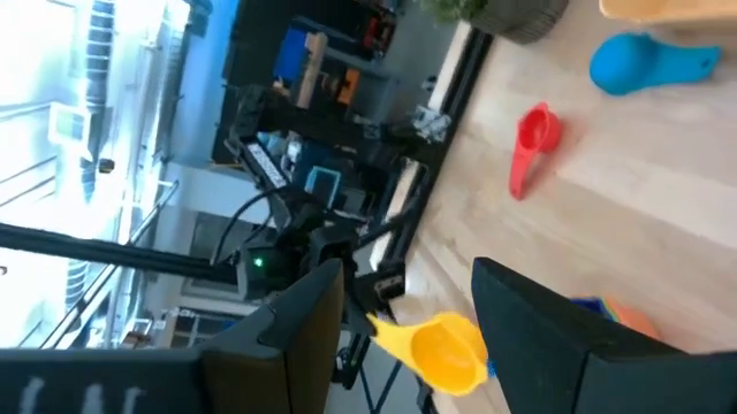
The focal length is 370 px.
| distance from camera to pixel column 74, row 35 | 3.45 meters |
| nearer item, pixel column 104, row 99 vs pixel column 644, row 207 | pixel column 644, row 207 |
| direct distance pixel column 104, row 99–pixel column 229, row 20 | 1.72 meters |
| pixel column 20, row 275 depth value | 3.46 meters |
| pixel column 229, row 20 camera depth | 4.52 meters |
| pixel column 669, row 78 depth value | 0.37 meters |
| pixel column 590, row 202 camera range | 0.43 meters |
